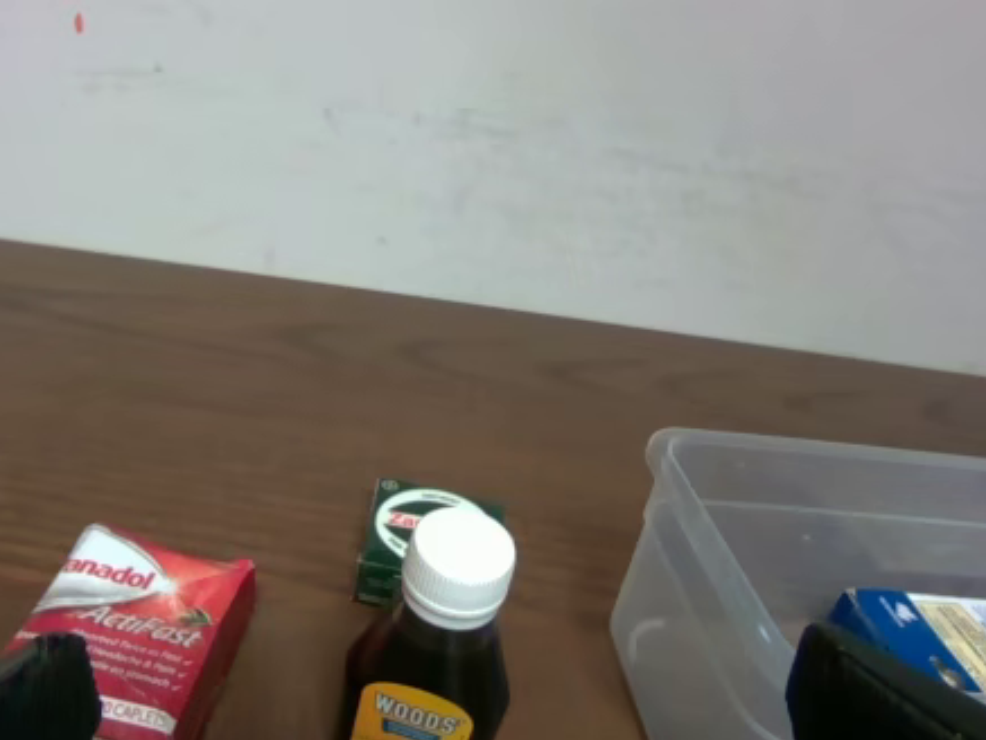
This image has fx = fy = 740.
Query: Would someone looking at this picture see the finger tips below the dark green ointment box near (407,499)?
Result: yes
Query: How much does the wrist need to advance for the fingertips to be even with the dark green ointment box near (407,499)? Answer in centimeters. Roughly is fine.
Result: about 22 cm
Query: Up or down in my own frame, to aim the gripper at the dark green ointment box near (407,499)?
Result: down
